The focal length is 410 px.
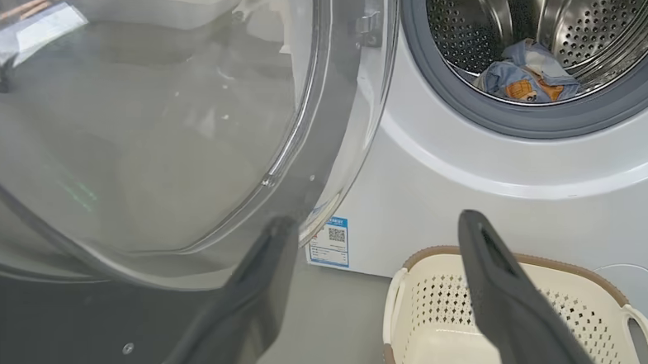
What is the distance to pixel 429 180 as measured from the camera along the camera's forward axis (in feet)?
1.666

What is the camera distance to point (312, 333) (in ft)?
1.983

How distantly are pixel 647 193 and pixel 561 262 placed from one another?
0.445 feet

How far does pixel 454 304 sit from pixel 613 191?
0.868ft

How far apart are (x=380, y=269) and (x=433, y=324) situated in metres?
0.115

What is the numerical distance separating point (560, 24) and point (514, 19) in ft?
0.257

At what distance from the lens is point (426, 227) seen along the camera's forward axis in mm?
559

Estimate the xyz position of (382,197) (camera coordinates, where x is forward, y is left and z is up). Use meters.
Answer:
(0.552, -0.080, -0.022)

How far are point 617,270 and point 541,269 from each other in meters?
0.114

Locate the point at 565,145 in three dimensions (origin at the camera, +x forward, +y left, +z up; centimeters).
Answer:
(43.9, -28.5, 4.2)

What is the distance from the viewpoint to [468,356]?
0.549 metres

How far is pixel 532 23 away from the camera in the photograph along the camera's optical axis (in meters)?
0.651

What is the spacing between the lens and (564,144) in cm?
44.0

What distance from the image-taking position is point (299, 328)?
612 mm

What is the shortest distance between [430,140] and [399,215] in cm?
12.5

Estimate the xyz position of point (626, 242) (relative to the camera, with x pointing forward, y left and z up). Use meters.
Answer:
(0.470, -0.388, -0.080)

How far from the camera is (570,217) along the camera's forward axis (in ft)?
1.558

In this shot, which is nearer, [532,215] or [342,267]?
[532,215]

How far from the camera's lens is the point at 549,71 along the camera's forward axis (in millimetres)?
532
